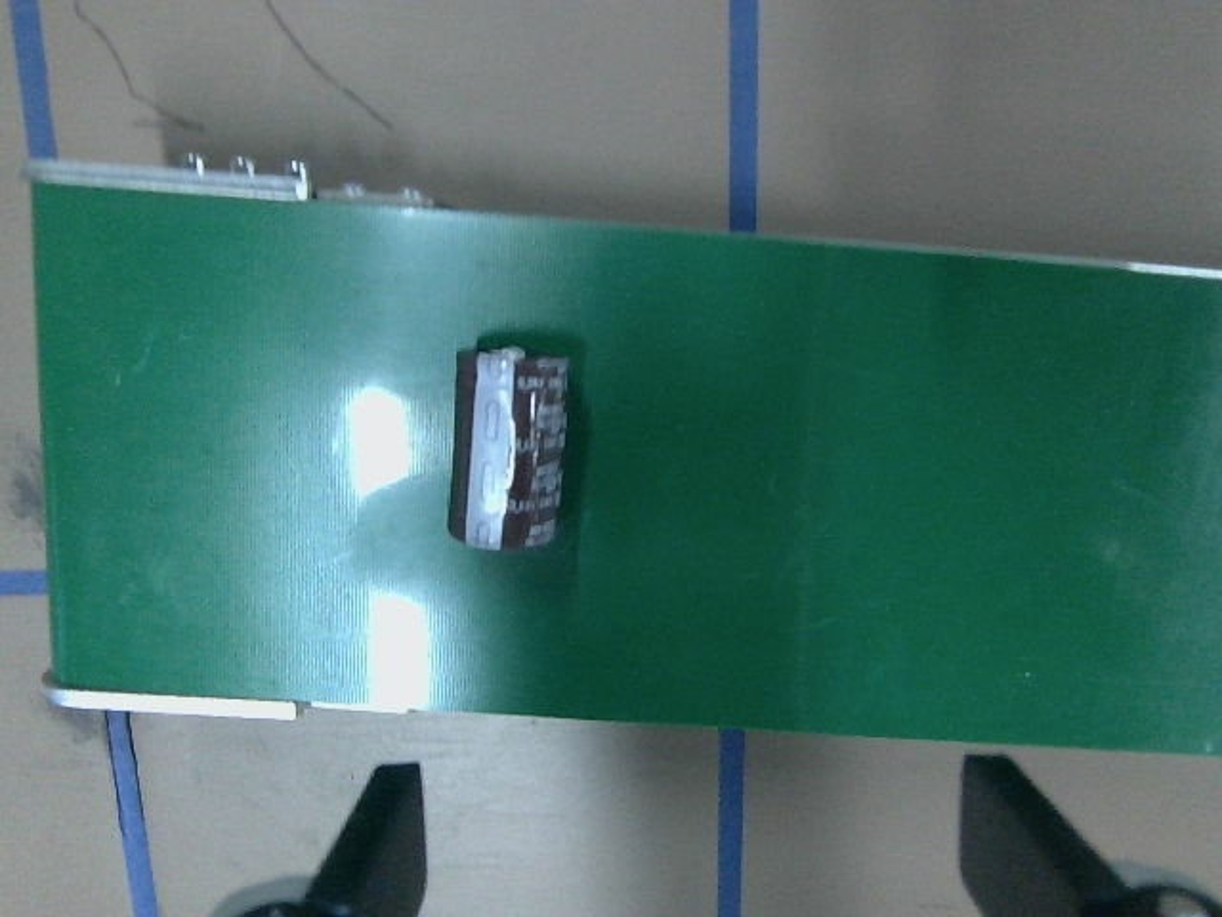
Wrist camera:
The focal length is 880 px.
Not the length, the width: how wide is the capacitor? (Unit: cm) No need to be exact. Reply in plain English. A gripper closing on the capacitor needs an opening of about 3 centimeters.
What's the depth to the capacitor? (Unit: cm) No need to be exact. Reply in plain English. Relative to the camera, the capacitor sits at a depth of 24 centimeters.
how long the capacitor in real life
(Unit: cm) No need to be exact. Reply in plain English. Physically, the capacitor is about 5 centimeters in length.
